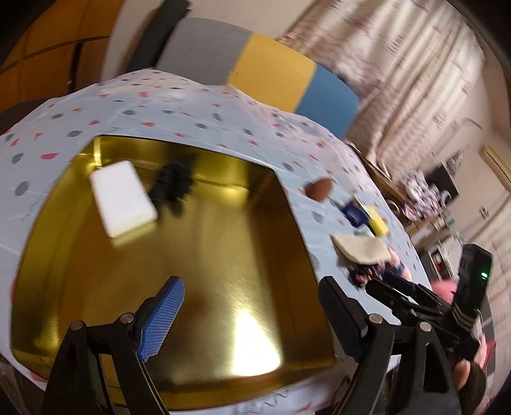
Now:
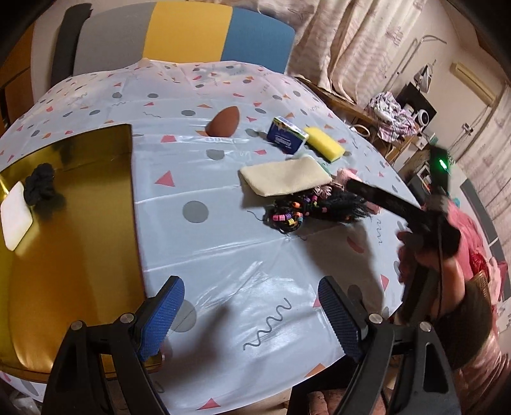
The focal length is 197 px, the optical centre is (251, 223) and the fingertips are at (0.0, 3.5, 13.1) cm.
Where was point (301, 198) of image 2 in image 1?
[372, 267]
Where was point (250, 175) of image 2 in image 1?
[342, 243]
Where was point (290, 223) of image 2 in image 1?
[365, 284]
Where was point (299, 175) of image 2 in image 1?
[374, 251]
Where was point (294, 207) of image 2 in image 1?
[368, 274]
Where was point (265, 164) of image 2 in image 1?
[350, 236]
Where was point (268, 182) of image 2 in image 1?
[355, 252]
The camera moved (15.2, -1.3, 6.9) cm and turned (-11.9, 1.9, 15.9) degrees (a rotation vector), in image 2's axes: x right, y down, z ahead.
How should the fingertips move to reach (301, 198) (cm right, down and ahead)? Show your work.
Match in image 1: (372, 267)
Lens distortion: too large to triangulate
Depth: about 25.3 cm
Right of the camera: about 6.6 cm
Down from the camera: about -3.3 cm
From the fingertips = (right, down, depth) - fingertips = (6.6, -3.3, 25.3) - (0.0, 3.5, 13.1) = (6.6, -6.8, 12.2) cm
Between the fingers? no
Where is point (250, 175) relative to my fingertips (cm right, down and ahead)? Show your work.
Match in image 1: (342, 243)
Lens distortion: too large to triangulate
Depth: about 26.4 cm
Right of the camera = (x - centre x) * depth / focal length = (250 - 251) * 26.4 / 197 = -0.1 cm
Down from the camera = (y - centre y) * depth / focal length = (175 - 223) * 26.4 / 197 = -6.4 cm
From the fingertips = (right, down, depth) - fingertips = (-0.1, -6.4, 26.4) - (0.0, 3.5, 13.1) = (-0.1, -9.9, 13.3) cm
Between the fingers? no
